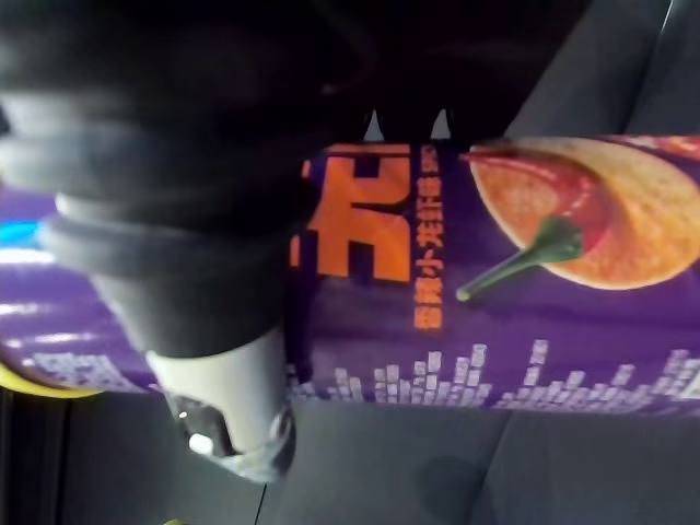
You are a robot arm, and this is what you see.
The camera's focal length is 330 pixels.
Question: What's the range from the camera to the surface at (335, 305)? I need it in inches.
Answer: 3.0 inches

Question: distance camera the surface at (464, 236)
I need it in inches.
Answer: 2.9 inches

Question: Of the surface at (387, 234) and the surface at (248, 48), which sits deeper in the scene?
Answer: the surface at (387, 234)

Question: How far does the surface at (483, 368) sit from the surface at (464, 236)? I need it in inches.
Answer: 1.2 inches

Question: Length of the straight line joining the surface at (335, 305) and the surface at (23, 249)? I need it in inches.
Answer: 2.9 inches

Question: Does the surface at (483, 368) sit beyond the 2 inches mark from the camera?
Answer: yes

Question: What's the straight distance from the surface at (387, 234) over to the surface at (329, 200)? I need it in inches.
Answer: 0.6 inches

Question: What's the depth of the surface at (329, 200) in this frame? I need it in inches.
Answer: 3.1 inches

